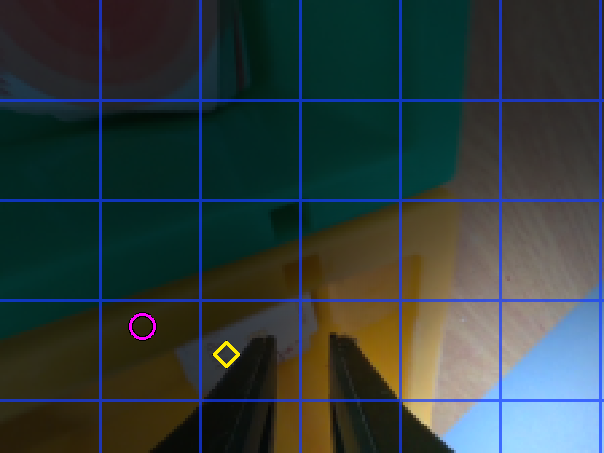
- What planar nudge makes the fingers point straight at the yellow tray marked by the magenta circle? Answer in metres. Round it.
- The move is 0.02 meters to the left and 0.03 meters up.
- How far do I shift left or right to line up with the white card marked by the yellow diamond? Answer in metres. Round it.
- Looks like 0.03 meters to the left.
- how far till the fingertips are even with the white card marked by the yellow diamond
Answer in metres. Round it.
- About 0.05 meters.
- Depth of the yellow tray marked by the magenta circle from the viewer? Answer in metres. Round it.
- 0.06 meters from the camera.
